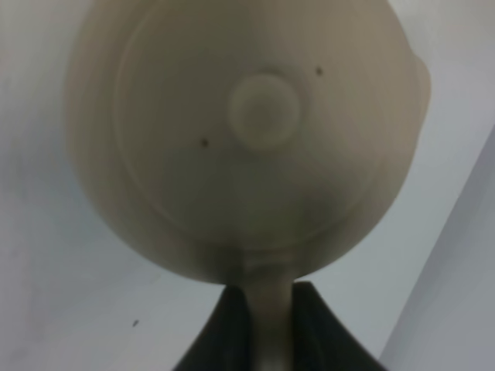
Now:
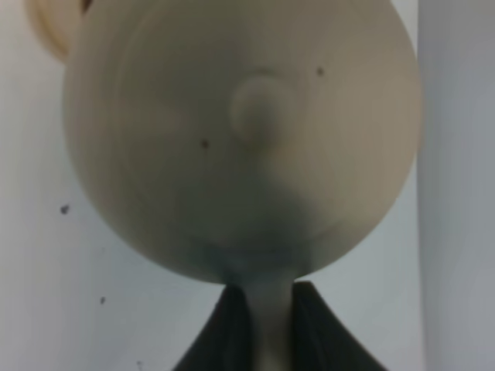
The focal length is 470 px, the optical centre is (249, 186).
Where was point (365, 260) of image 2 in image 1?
[363, 309]
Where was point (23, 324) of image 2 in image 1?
[56, 331]
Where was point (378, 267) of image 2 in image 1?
[369, 316]
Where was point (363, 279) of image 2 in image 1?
[354, 325]
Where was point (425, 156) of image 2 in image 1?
[448, 225]
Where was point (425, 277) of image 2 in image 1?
[397, 329]
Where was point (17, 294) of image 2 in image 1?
[63, 301]
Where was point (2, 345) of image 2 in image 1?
[27, 350]
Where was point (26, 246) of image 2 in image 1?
[92, 255]
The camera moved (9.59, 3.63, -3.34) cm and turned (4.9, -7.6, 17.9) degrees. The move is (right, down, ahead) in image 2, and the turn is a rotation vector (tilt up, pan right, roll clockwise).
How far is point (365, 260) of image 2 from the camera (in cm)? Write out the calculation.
Same point in image 1: (363, 309)
Lens distortion: small
Corrected for the turn = (363, 309) rotated by (-4.9, 7.6, -17.9) degrees = (476, 305)
Parallax in x = 476 - 365 = 111 px
Pixels from centre = 476 - 249 = 227 px
Depth = (focal length × move right - pixels from centre × move ahead) / parallax = (470 × 9.59 - 227 × (-3.34)) / 111 = (4507.3 - (-758.18)) / 111 = 5265.48 / 111 = 47.4 cm
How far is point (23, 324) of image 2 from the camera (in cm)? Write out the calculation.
Same point in image 1: (56, 331)
Lens distortion: small
Corrected for the turn = (56, 331) rotated by (-4.9, 7.6, -17.9) degrees = (178, 413)
Parallax in x = 178 - 23 = 155 px
Pixels from centre = 178 - 249 = -71 px
Depth = (focal length × move right - pixels from centre × move ahead) / parallax = (470 × 9.59 - (-71) × (-3.34)) / 155 = (4507.3 - 237.14) / 155 = 4270.16 / 155 = 27.5 cm
